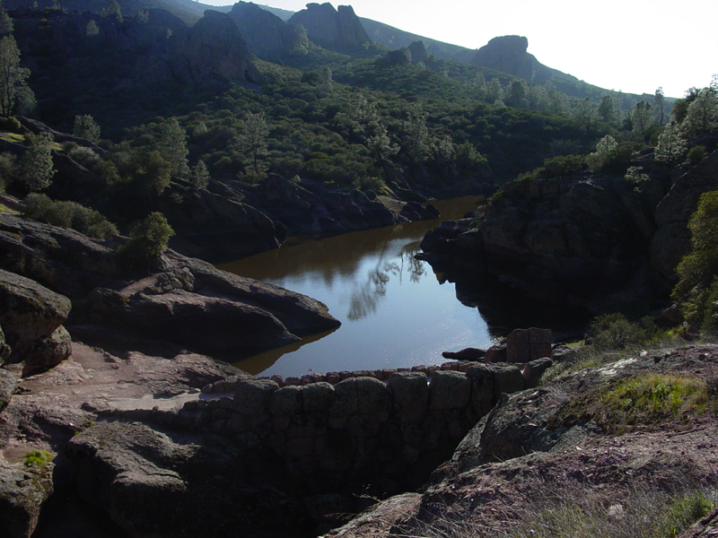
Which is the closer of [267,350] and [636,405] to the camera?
[636,405]

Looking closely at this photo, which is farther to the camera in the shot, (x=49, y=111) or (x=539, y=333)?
(x=49, y=111)

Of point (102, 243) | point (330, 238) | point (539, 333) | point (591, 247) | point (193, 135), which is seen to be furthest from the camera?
point (193, 135)

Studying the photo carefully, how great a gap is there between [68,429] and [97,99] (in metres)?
71.0

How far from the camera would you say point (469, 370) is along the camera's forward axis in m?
11.9

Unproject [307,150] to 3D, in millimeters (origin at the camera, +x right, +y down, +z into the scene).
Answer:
(-6516, -15015, 63312)

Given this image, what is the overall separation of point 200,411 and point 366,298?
19238 millimetres

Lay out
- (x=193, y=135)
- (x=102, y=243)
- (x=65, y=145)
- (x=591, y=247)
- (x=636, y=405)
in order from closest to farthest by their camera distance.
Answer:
(x=636, y=405) < (x=102, y=243) < (x=591, y=247) < (x=65, y=145) < (x=193, y=135)

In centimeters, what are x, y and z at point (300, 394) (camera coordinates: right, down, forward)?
(-132, 283, 1127)

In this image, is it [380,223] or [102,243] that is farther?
[380,223]

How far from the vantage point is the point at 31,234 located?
18609mm

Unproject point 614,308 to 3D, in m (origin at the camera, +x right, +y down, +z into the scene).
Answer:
(12.91, 2.02, 25.36)

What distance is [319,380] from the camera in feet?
43.4

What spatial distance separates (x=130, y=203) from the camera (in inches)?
1423

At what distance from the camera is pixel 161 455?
32.6 feet

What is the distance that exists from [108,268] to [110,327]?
3.28 meters

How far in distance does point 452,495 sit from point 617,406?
2.49 m

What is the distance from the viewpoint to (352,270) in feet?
121

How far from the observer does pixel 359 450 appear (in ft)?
37.1

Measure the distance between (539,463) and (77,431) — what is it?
969cm

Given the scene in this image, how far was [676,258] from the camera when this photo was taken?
2400cm

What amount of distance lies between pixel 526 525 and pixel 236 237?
124ft

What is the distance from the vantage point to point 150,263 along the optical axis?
2153 centimetres
